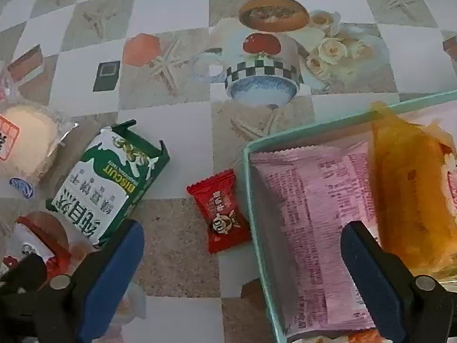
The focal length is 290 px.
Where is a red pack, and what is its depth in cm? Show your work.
Position in the image: (228, 226)
Endpoints: (209, 177), (233, 245)
Apparent size = √((233 - 209)² + (245 - 177)²) = 72 px
Real size ≈ 4.1 cm
Distance from the camera = focal length × real size / apparent size = 290 × 4.1 / 72 = 16.5 cm
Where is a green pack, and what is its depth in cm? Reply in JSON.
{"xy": [120, 164], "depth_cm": 15.3}
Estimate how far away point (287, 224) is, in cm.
13.4
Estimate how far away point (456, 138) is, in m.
0.17
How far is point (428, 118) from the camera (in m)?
0.17
